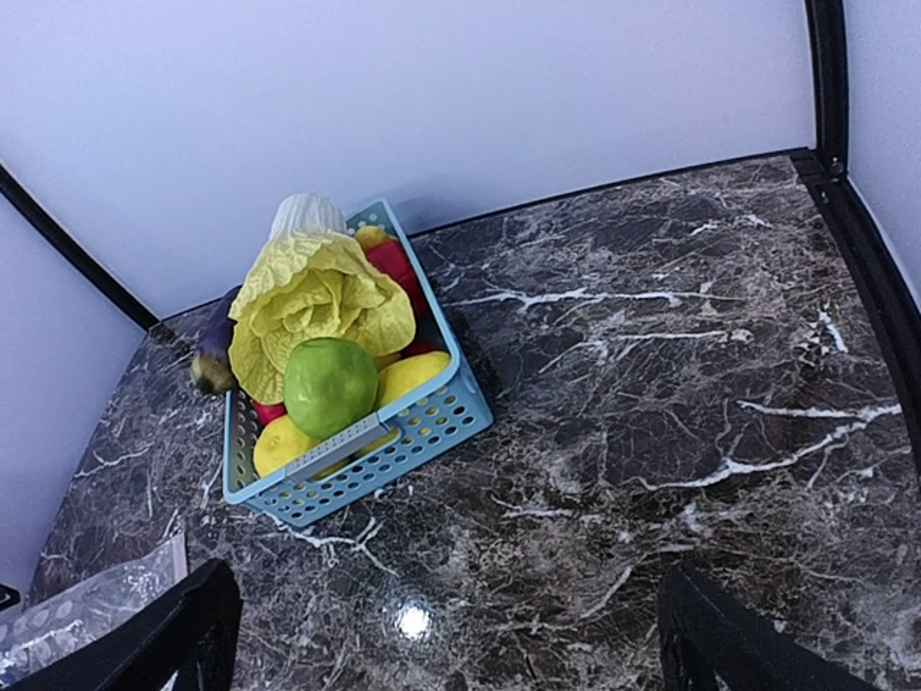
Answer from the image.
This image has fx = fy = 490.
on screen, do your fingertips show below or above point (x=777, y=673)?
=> The fingertips appear above point (x=777, y=673) in the image.
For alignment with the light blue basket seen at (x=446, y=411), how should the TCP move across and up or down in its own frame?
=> Go 0.1 cm to the left and 9.9 cm down.
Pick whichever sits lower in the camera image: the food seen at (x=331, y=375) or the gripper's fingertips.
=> The gripper's fingertips are lower in the camera image.
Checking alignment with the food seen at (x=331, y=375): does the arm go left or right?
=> Easy: left.
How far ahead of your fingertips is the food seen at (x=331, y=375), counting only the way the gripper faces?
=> 21.6 cm or so.
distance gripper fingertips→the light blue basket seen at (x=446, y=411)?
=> Estimated at 24.6 cm.
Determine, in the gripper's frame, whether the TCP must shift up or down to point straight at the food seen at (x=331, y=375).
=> For pointing at the food seen at (x=331, y=375), the required vertical shift in the gripper's frame is down.
